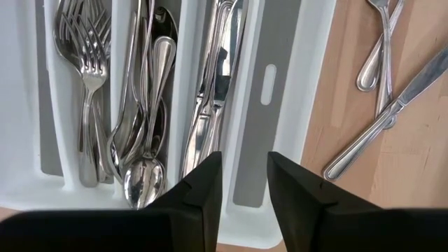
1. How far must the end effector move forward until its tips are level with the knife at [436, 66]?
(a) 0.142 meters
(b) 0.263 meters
(a) 0.142 meters
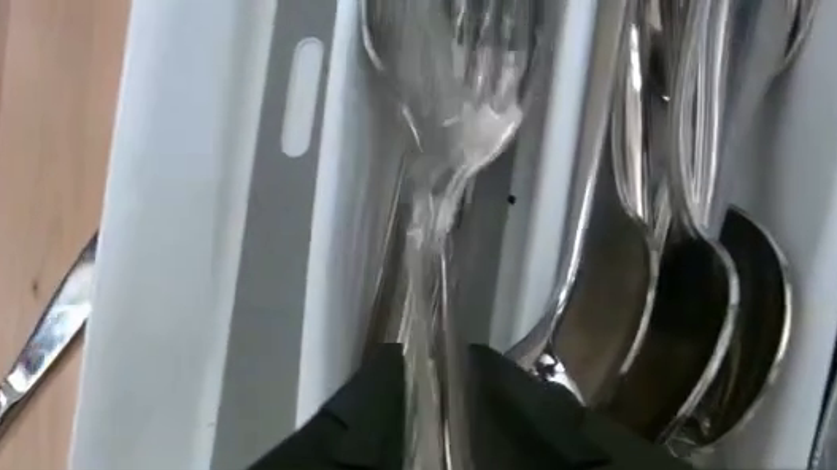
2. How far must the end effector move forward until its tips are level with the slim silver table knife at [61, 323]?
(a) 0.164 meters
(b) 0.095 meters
(b) 0.095 meters
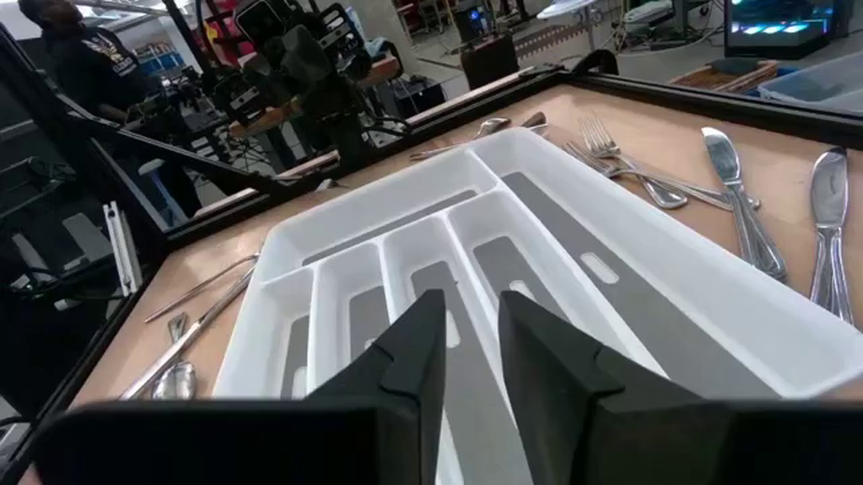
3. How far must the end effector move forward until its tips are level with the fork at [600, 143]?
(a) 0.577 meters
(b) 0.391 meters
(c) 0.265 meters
(b) 0.391 meters
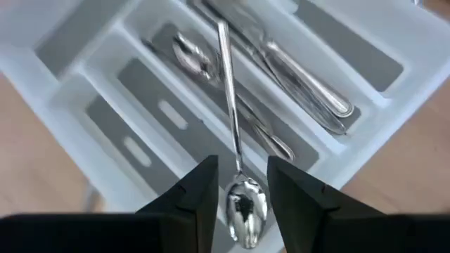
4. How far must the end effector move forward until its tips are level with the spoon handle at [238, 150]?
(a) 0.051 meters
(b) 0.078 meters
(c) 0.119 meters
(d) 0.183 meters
(c) 0.119 meters
